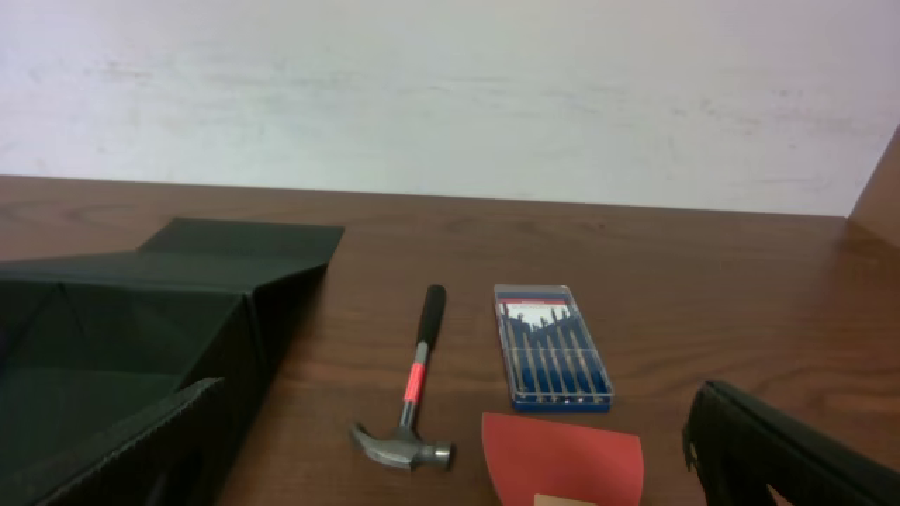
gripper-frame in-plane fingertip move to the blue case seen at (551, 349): 81 mm right / 145 mm down
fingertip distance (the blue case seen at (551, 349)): 275 mm
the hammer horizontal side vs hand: left
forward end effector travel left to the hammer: 150 mm
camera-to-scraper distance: 264 mm
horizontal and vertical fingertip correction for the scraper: 67 mm right / 148 mm down
